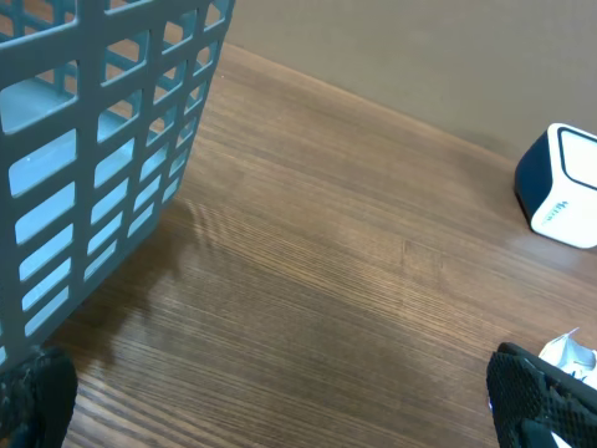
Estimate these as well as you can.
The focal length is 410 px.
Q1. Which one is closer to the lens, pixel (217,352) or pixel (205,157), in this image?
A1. Pixel (217,352).

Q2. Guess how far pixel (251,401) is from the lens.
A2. About 229 millimetres.

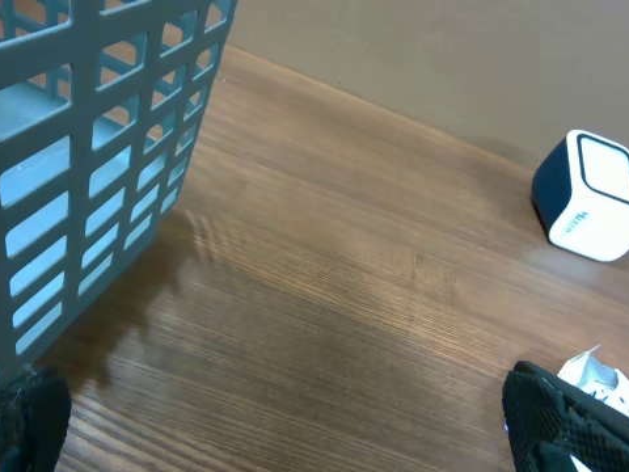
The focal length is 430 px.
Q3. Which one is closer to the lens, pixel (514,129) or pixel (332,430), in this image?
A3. Pixel (332,430).

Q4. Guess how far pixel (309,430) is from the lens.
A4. About 237 millimetres.

